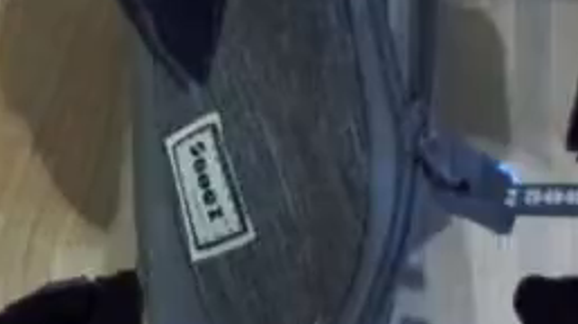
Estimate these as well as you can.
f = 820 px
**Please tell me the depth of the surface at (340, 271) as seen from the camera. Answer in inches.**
7.7

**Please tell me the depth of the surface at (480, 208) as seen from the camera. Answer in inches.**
8.0

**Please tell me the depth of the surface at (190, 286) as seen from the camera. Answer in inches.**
8.8

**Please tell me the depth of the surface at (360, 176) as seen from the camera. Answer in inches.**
7.4

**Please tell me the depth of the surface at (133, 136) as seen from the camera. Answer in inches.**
10.2

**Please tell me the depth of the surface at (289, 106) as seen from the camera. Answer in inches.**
8.1

